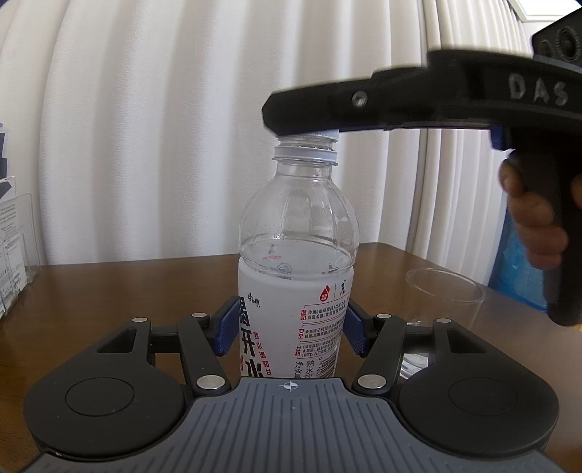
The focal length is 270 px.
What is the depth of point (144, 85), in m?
0.349
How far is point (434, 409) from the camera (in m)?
0.047
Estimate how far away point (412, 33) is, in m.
0.546
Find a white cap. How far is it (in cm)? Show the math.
Location: (291, 146)
Endpoints: (280, 142), (331, 145)
Apparent span = sqrt((331 - 280)^2 + (145 - 142)^2) = 51 px
Physical span ≈ 2.3 cm
Distance from the camera = focal length * physical span / apparent span = 270 * 2.3 / 51 = 12.2 cm
